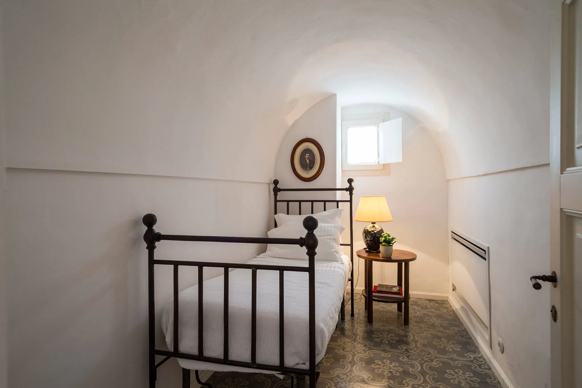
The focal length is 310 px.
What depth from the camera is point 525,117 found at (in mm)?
1593

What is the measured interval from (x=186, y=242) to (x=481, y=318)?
237cm

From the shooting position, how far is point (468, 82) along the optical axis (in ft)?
6.88

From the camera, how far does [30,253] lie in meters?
1.08

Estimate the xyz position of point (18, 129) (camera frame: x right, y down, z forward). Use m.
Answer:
(-0.89, -0.21, 1.02)

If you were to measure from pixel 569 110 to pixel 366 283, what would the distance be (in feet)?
7.86

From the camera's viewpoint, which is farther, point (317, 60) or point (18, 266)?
point (317, 60)

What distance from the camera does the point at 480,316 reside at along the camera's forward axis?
252 centimetres

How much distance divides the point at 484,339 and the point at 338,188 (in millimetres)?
1952

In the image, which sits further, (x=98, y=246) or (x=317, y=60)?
(x=317, y=60)

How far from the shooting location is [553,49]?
1.17m

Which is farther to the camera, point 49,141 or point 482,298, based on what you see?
point 482,298

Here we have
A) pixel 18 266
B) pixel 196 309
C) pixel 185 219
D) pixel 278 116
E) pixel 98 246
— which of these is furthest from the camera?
pixel 278 116

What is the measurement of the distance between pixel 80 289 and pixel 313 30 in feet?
6.38

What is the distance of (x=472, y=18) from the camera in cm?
160

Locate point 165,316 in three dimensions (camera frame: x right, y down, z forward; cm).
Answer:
(-66, 64, 165)

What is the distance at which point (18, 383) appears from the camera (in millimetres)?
1041

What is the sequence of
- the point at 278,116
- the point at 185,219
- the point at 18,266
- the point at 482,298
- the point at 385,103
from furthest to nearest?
the point at 385,103, the point at 278,116, the point at 482,298, the point at 185,219, the point at 18,266

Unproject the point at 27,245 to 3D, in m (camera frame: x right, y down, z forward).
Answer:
(-0.90, 0.17, 1.07)

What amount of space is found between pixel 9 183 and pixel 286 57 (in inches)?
71.8

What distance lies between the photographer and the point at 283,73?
2492 millimetres

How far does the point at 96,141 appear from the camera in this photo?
51.6 inches

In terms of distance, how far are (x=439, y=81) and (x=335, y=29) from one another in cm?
98
